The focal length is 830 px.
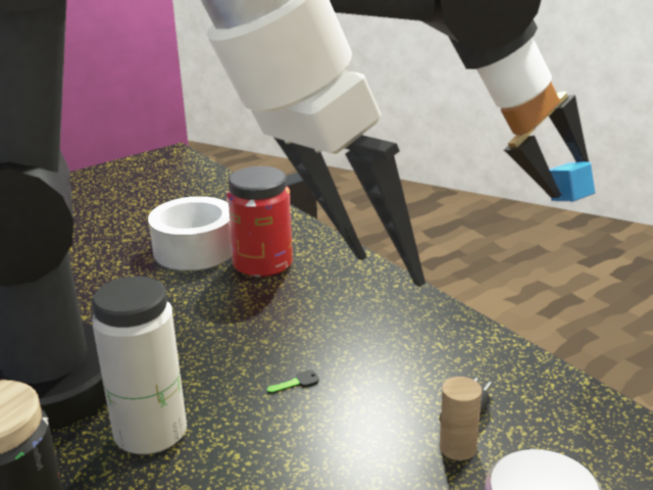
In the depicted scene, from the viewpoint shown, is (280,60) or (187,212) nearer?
(280,60)

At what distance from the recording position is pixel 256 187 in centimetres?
90.6

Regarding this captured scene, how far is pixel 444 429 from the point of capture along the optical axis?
0.680m

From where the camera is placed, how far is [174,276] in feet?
3.168

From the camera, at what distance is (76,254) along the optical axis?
101.8cm

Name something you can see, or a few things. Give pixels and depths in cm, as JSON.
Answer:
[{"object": "block", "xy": [573, 181], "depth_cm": 83.6}, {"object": "key", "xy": [300, 380], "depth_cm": 78.0}, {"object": "jar", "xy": [139, 363], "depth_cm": 65.1}]

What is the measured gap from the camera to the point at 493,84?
79.2 centimetres

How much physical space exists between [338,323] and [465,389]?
0.747 feet

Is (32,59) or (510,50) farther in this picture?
(510,50)

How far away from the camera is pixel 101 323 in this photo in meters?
0.646

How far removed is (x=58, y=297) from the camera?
0.713 meters

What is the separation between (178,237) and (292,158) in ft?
1.467

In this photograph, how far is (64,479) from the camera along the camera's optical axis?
0.676 meters

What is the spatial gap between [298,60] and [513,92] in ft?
1.334

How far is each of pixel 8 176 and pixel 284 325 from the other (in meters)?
0.339

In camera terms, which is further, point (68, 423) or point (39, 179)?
point (68, 423)

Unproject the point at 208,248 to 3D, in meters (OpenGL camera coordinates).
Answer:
(-0.138, -0.004, -0.971)

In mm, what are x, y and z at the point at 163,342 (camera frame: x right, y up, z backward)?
(-129, -77, -657)
